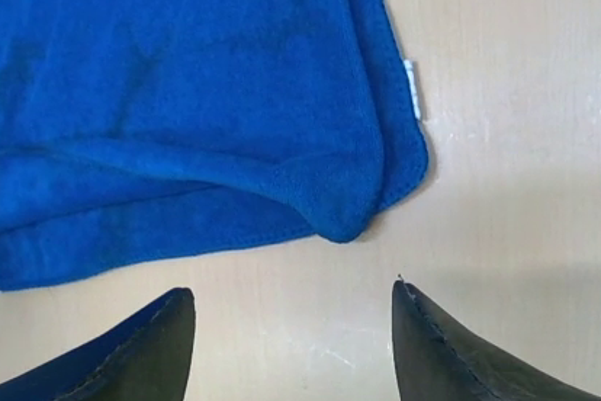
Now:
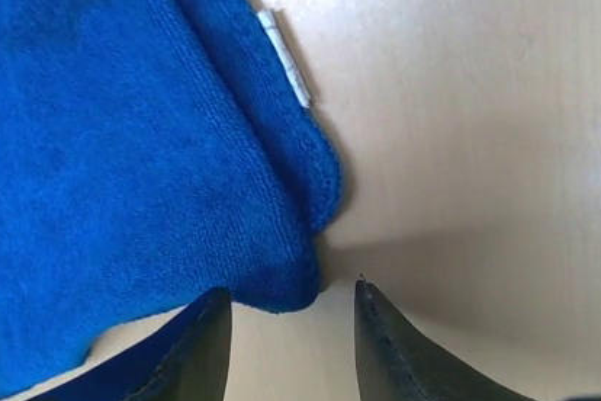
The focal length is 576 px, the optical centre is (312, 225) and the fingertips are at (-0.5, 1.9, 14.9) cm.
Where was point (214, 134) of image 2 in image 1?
[358, 122]
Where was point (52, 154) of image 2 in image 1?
[232, 120]
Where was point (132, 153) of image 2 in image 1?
[292, 128]
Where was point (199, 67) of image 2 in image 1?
[362, 81]
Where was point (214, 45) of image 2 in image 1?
[373, 74]
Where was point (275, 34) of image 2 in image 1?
[411, 73]
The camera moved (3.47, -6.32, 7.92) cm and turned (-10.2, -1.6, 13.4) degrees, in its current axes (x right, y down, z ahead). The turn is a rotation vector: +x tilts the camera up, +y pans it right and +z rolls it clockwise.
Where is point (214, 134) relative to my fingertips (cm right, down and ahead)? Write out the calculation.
In image 1: (358, 122)
Lens distortion: small
Corrected for the turn = (358, 122) rotated by (10.2, 1.6, -13.4) degrees = (338, 2)
Parallax in y = 2 - 134 = -132 px
Pixels from centre = 2 - 225 = -223 px
Depth = (focal length · move down - pixels from centre · move ahead) / parallax = (576 · (-6.32) - (-223) · 7.92) / (-132) = (-3640.32 - (-1766.16)) / (-132) = -1874.16 / (-132) = 14.2 cm
Right of the camera = (x - centre x) · depth / focal length = (214 - 312) · 14.2 / 576 = -2.4 cm
Down from the camera = (y - centre y) · depth / focal length = (134 - 225) · 14.2 / 576 = -2.2 cm
From the fingertips = (right, down, depth) - fingertips = (-2.4, -2.2, 14.2) - (-0.5, 1.9, 14.9) = (-1.9, -4.1, -0.7) cm
Between the fingers? no
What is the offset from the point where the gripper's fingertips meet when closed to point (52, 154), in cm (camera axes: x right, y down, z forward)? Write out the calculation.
In image 1: (232, 120)
Lens distortion: small
Corrected for the turn = (232, 120) rotated by (10.2, 1.6, -13.4) degrees = (210, 32)
Parallax in x = 210 - 52 = 158 px
Pixels from centre = 210 - 312 = -102 px
Depth = (focal length · move right - pixels from centre · move ahead) / parallax = (576 · 3.47 - (-102) · 7.92) / 158 = (1998.72 - (-807.84)) / 158 = 2806.56 / 158 = 17.8 cm
Right of the camera = (x - centre x) · depth / focal length = (52 - 312) · 17.8 / 576 = -8.0 cm
Down from the camera = (y - centre y) · depth / focal length = (154 - 225) · 17.8 / 576 = -2.2 cm
From the fingertips = (right, down, depth) - fingertips = (-8.0, -2.2, 17.8) - (-0.5, 1.9, 14.9) = (-7.5, -4.1, 2.9) cm
Between the fingers? no
